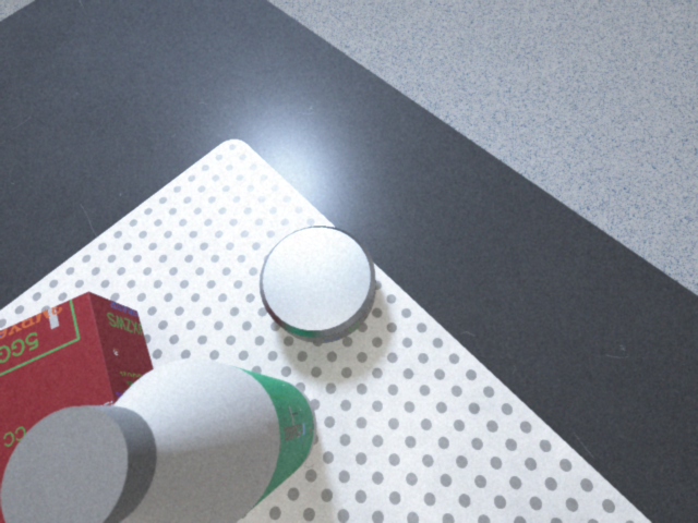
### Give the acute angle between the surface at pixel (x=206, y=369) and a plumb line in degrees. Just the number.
28

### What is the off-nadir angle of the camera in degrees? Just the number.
21

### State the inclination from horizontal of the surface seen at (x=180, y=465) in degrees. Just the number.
62

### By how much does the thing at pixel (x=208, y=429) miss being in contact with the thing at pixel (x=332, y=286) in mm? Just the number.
31

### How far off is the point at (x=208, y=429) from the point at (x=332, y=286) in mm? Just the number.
153

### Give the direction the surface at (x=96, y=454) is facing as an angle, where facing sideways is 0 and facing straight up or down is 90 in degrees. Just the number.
90

